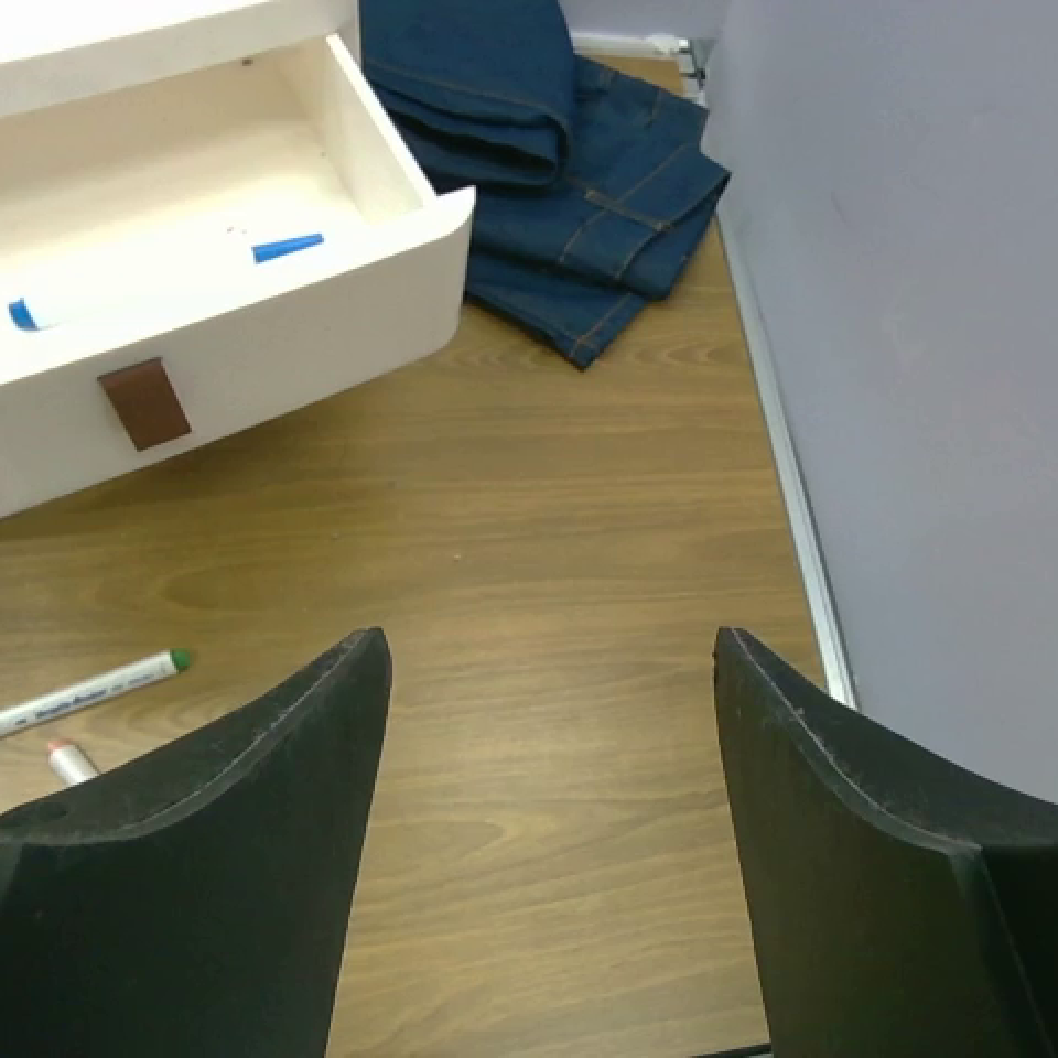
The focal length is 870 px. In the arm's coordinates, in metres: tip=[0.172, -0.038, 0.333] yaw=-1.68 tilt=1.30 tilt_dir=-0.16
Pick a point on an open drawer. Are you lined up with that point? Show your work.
Open drawer: pixel (206, 364)
Spot straight below the gripper: (466, 833)
Error right in the picture: about -0.105 m
Error up in the picture: about 0.133 m
Picture right, in the arm's axes = (cos(yaw), sin(yaw)) = (cos(-1.68), sin(-1.68)) = (-0.109, -0.994)
Picture up, in the arm's axes = (-sin(yaw), cos(yaw)) = (0.994, -0.109)
Move = error right * picture right + error up * picture up = -0.105 * (-0.109, -0.994) + 0.133 * (0.994, -0.109) = (0.144, 0.090) m
Target = tip + move = (0.172, -0.038) + (0.144, 0.090) = (0.316, 0.052) m
Distance to move = sqrt(0.144^2 + 0.090^2) = 0.170 m
Lined up (within 0.02 m)? 0.170 >= 0.02, so no
